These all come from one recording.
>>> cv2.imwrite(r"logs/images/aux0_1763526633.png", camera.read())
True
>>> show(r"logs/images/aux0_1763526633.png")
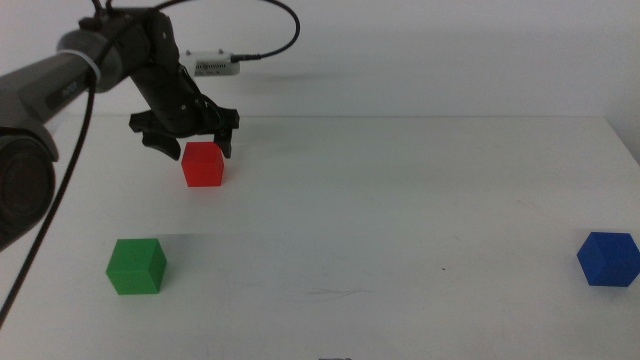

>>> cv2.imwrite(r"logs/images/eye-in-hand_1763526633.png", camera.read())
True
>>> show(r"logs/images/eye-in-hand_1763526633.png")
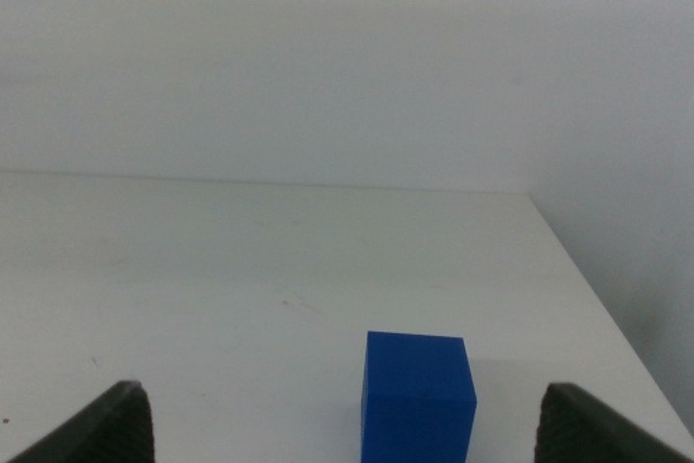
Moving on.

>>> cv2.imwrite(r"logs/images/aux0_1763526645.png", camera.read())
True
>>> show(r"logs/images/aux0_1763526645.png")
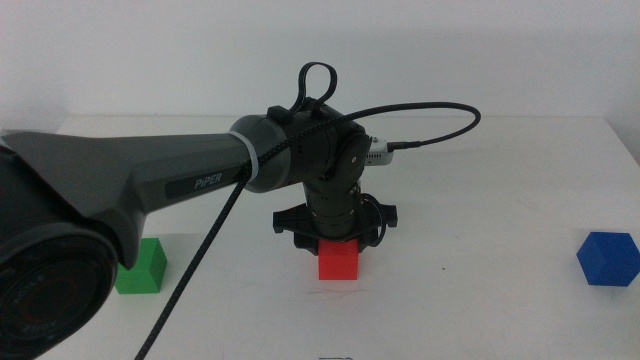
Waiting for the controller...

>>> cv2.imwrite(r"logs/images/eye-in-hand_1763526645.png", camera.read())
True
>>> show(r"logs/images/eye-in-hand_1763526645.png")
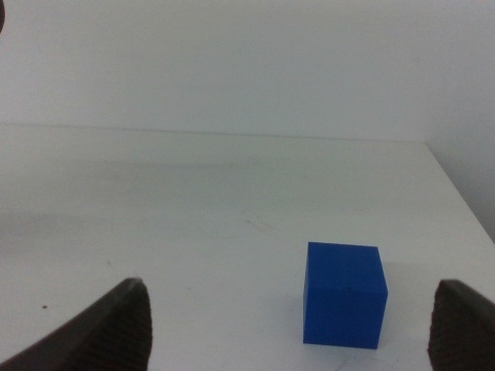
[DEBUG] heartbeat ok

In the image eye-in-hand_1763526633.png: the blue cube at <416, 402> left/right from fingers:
Right by 1.6 inches
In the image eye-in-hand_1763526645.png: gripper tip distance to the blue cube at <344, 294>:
6.9 inches
